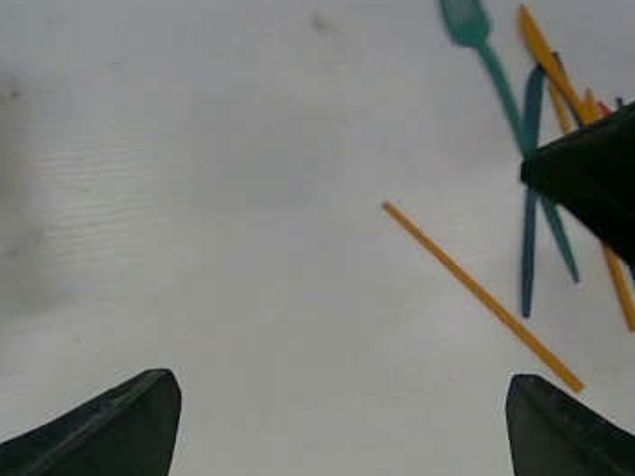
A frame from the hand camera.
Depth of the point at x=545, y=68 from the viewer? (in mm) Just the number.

512

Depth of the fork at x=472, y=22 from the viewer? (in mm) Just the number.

505

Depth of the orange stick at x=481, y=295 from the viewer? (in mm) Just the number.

467

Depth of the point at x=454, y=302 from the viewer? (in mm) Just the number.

464

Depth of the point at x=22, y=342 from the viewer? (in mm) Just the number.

400

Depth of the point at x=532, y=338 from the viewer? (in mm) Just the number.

469

